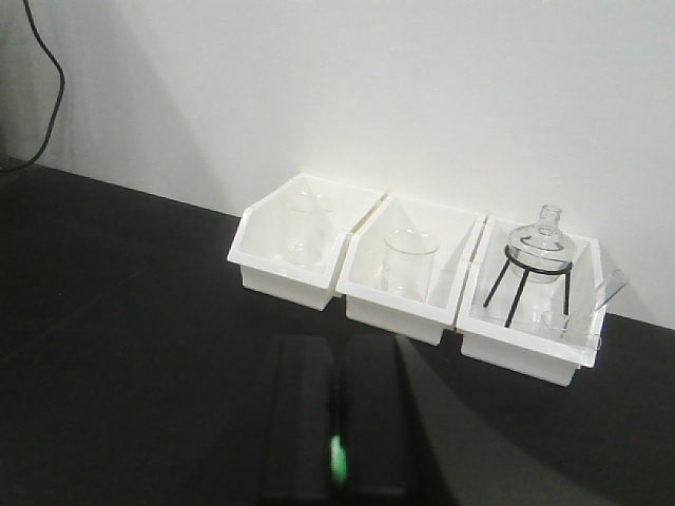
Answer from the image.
Relative to the camera, point x=198, y=71 sits at a depth of 34.8 in.
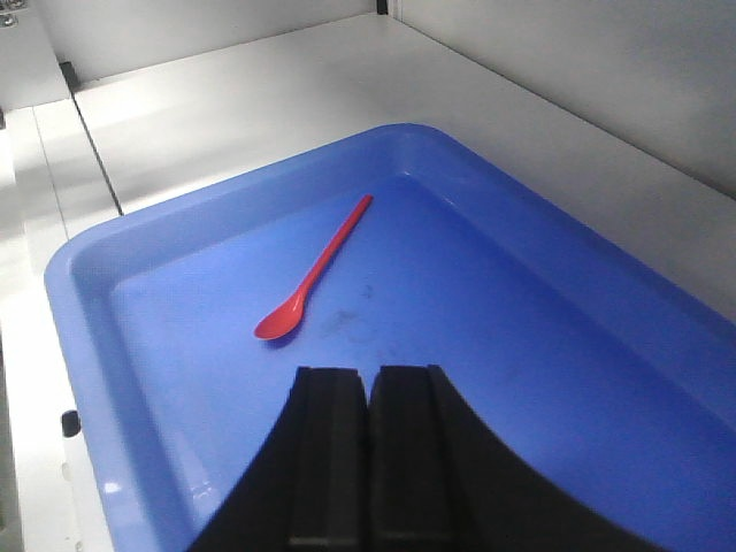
Relative to the camera, point x=186, y=153 sits at a depth of 18.1 in.
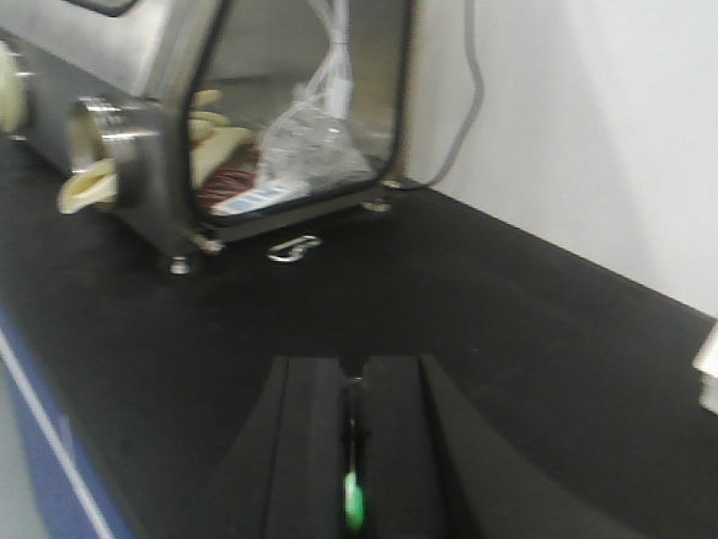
Relative to the camera, point x=702, y=68 sits at a depth of 29.6 in.
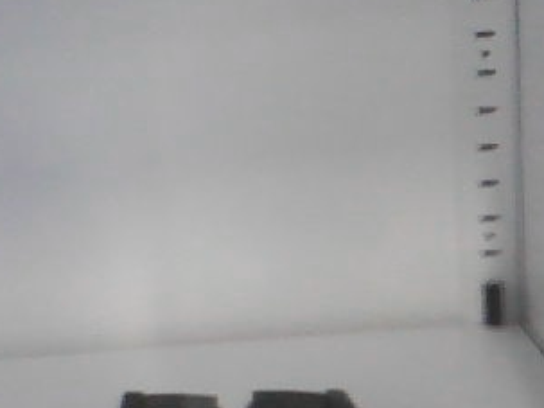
Relative to the camera, point x=415, y=333 sits at a depth of 20.0 in.
